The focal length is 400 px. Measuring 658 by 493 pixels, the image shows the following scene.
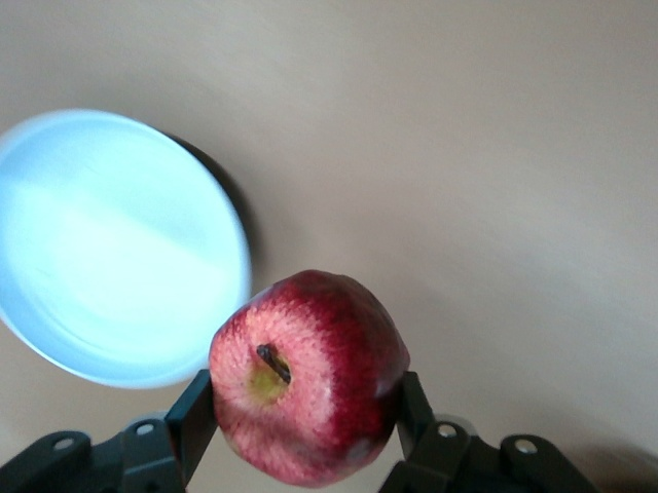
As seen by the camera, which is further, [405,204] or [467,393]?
[467,393]

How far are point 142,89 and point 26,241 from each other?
0.476ft

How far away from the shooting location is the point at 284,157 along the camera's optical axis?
0.275 meters

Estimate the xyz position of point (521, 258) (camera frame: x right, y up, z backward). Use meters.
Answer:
(0.136, -0.005, -0.284)

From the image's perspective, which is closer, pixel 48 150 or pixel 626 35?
pixel 626 35

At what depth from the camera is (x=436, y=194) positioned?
0.905ft

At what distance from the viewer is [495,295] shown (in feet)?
0.959

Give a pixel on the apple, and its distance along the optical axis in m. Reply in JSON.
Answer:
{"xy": [308, 375], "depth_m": 0.123}

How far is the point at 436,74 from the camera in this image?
256mm

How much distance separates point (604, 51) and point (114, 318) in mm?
389

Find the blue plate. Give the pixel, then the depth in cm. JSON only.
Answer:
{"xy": [104, 247], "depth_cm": 29.5}

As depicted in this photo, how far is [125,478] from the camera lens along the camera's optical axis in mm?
85

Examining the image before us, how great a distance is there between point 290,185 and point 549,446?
0.720 ft

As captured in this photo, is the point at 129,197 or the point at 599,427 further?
the point at 599,427

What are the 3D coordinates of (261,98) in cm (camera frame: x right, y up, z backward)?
(-4.7, 10.3, -26.6)

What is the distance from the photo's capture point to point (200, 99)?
0.881 feet

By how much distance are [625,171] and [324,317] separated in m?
0.253

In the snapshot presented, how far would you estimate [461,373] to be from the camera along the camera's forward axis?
310 millimetres

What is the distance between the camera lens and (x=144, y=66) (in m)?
0.265
